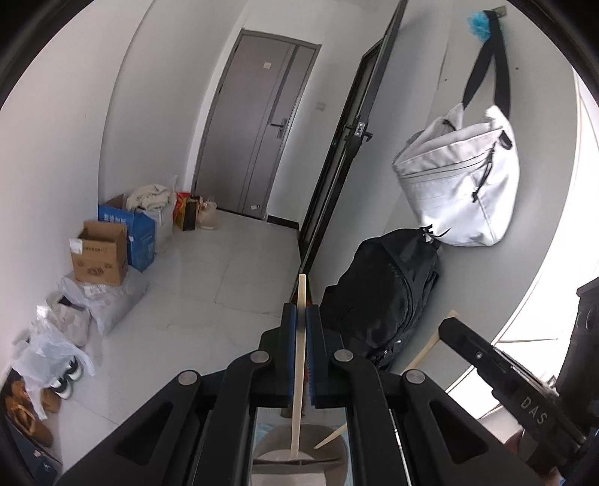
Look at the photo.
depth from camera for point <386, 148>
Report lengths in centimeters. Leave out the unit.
83.0
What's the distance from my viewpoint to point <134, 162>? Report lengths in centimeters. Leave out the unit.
108.5
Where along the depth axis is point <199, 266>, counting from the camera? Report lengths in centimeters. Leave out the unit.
136.9
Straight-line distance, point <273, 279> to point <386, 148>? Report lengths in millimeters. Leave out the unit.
1063
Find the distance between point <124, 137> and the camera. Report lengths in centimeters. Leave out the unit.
87.7
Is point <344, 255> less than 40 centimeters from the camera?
nope
